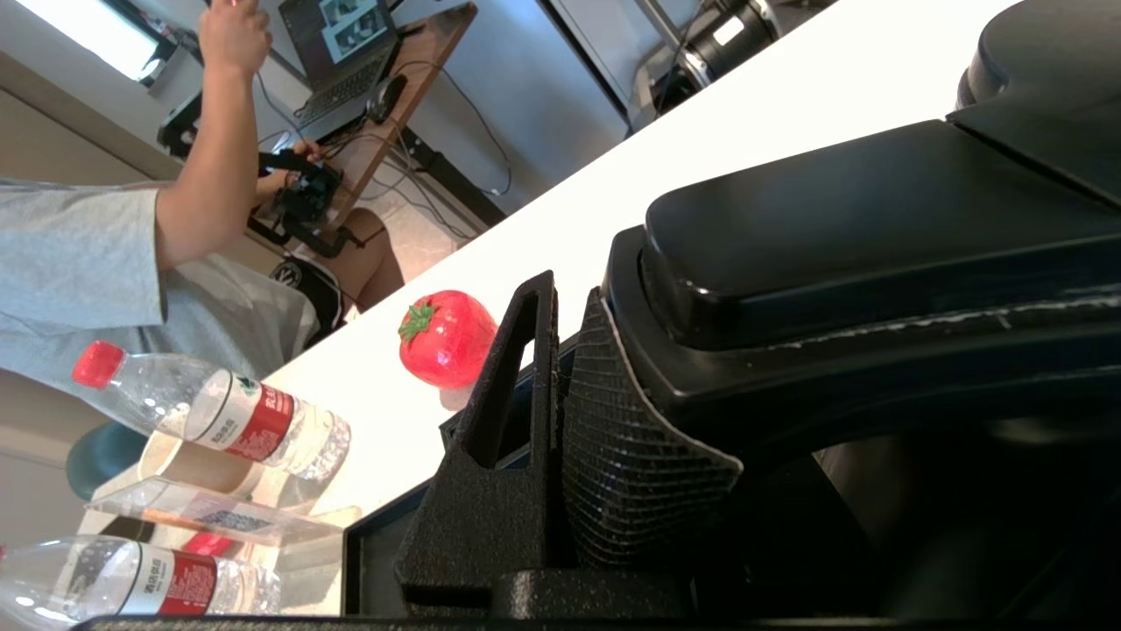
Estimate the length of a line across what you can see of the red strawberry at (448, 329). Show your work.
Physical size ≈ 7.4 cm
Edge pixels: (426, 381), (464, 293)
Size in the image = √((464 − 426)² + (381 − 293)²) = 96 px
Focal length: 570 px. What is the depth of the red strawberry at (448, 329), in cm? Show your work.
Depth = focal length × physical size ÷ size in the image = 570 × 7.4 ÷ 96 = 43.9 cm
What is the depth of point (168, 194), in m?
0.74
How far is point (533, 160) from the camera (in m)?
1.88
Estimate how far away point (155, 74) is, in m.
3.22
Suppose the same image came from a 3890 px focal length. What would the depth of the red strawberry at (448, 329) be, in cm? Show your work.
Depth = focal length × physical size ÷ size in the image = 3890 × 7.4 ÷ 96 = 299.9 cm
